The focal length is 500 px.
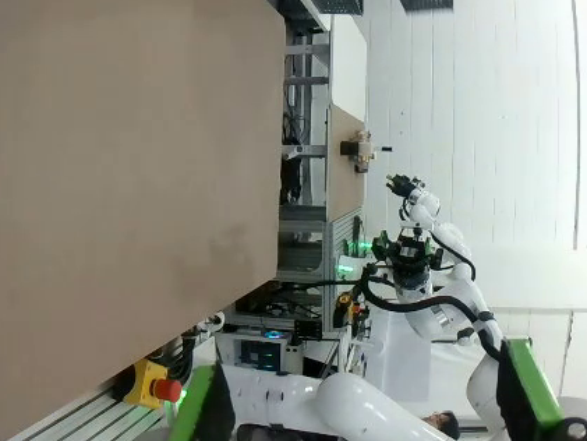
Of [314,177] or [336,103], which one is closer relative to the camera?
[336,103]

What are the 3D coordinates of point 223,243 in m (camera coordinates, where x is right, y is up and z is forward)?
(-0.121, -0.039, 0.864)

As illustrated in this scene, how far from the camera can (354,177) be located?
3302mm

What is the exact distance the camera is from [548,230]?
389.5 centimetres

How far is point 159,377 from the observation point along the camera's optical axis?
0.801 m

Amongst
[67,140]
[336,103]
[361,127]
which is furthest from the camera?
[361,127]

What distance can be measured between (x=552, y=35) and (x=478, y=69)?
2.537 ft

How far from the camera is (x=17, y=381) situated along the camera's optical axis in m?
0.401

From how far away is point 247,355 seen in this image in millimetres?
3136

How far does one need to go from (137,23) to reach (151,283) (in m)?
0.327

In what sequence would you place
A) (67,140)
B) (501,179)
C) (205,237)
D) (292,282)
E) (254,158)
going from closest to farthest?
(67,140), (205,237), (254,158), (292,282), (501,179)

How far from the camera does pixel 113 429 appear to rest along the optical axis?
76.2 centimetres

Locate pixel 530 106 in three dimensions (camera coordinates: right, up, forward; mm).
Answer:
(2039, 1001, 3958)

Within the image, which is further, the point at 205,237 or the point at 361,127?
the point at 361,127

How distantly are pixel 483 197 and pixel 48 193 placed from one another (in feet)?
13.491

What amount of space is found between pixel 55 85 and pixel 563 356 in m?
4.386

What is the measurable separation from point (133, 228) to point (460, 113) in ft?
13.284

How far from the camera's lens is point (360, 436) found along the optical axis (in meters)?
0.828

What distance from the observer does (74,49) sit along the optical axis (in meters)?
0.457

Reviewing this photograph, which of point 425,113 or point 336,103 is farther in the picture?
point 425,113

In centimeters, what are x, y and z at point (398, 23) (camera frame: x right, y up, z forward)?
(93.6, 183.5, 435.1)

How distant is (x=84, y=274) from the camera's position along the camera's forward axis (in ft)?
1.653

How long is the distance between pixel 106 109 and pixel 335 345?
2521 millimetres
